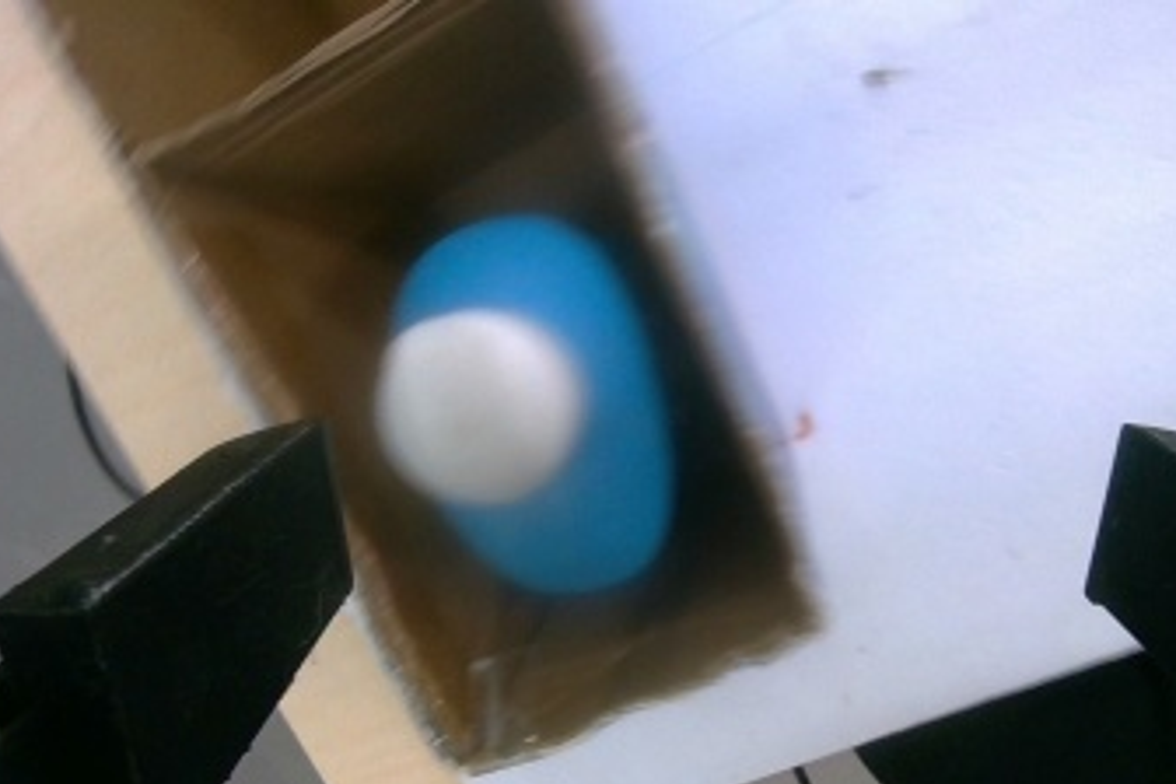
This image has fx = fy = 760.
Q: Which is closest to the camera between the box and the blue bottle?
A: the blue bottle
Q: Roughly how far is the blue bottle @ (582,456) from the white cap @ (477,407) in the actual scene?
A: 2.3 centimetres
Q: Compute the real length of the blue bottle.
A: 8.3 centimetres
Q: What's the depth of the white cap in this frame?
A: 12.2 centimetres
